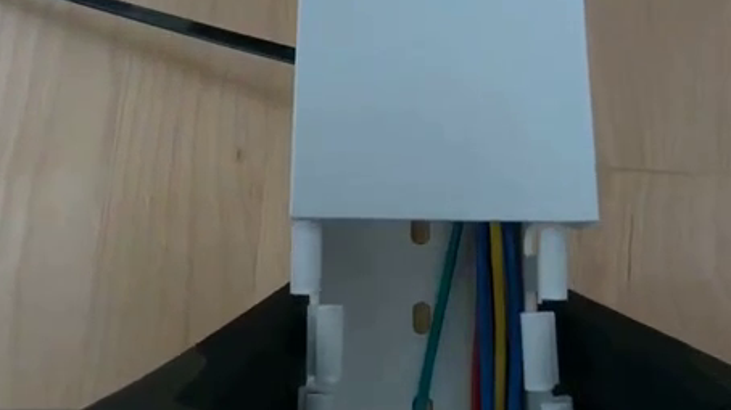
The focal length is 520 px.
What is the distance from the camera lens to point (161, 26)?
0.147 m

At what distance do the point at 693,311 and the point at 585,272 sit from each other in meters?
0.027

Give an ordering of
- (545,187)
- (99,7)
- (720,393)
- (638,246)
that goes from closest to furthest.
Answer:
(720,393) → (545,187) → (638,246) → (99,7)

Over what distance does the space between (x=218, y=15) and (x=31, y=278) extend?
8.7cm

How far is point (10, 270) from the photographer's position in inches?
5.40

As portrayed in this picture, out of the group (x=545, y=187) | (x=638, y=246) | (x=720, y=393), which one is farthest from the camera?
(x=638, y=246)

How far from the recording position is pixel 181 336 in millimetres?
131

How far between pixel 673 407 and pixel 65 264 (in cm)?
13.8

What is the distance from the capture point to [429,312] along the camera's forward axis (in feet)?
0.406

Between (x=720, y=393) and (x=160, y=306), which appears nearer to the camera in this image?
(x=720, y=393)

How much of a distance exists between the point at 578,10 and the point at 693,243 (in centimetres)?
7.3

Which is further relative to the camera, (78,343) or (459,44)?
(78,343)

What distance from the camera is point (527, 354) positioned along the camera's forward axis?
0.300ft

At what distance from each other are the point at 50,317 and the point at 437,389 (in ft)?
0.326

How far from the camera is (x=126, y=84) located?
0.146m

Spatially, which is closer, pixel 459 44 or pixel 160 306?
pixel 459 44

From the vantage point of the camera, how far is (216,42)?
145 mm

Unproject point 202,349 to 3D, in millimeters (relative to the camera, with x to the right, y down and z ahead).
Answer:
(-23, 21, 74)

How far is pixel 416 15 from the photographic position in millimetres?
89

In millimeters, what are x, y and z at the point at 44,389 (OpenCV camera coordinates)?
(-81, 46, 131)

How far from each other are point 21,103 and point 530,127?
0.452 feet

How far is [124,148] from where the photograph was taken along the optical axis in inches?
5.58

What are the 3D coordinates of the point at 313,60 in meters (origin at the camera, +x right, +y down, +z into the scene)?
(-0.009, -0.024, 0.088)
